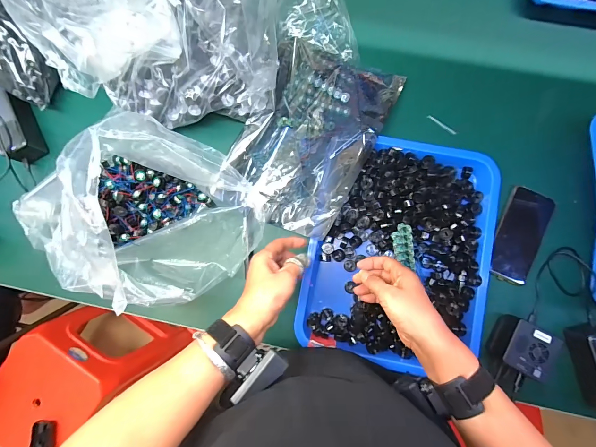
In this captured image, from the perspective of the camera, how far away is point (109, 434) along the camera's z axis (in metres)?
0.247

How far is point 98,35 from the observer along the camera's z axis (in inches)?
15.59

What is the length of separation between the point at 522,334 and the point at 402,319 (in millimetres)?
272

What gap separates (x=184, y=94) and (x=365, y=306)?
0.462 meters

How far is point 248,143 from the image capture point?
508mm

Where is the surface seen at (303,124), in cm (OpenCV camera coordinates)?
(1.1, -17.8, 53.1)

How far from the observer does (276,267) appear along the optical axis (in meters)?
0.383

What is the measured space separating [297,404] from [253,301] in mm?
117

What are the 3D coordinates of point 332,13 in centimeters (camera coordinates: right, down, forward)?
(6.5, -39.8, 55.8)

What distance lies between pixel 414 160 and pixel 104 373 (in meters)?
0.997

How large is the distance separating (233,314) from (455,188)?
0.428 m

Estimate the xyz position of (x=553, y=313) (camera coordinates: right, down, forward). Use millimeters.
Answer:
(470, 166, 540)

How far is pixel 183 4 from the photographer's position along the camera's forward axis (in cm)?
39.8

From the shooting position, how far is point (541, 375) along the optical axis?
1.505ft

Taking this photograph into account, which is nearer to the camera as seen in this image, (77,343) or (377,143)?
(377,143)

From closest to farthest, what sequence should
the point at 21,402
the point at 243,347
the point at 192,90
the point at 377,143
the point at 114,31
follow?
the point at 243,347, the point at 114,31, the point at 192,90, the point at 377,143, the point at 21,402

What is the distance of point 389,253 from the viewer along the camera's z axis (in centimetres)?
50.5

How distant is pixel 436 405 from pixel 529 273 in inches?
13.51

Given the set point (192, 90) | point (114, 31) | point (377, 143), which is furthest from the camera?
point (377, 143)

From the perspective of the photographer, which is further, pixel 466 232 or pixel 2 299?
pixel 2 299

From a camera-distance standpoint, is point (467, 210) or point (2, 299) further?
point (2, 299)

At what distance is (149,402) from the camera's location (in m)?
0.272

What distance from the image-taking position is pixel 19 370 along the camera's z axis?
79.7 cm
